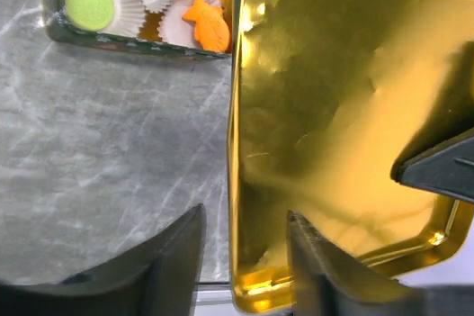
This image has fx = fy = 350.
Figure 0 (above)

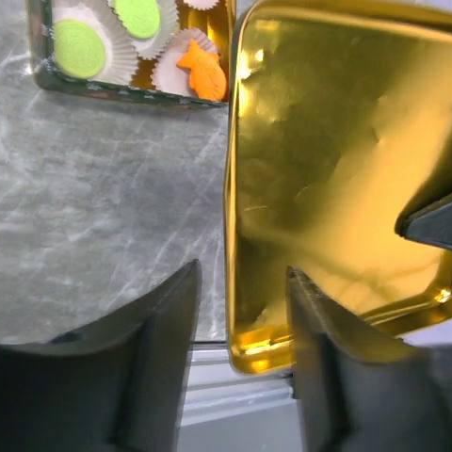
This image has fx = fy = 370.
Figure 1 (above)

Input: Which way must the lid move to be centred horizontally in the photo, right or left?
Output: left
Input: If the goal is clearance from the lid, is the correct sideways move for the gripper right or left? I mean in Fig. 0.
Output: left
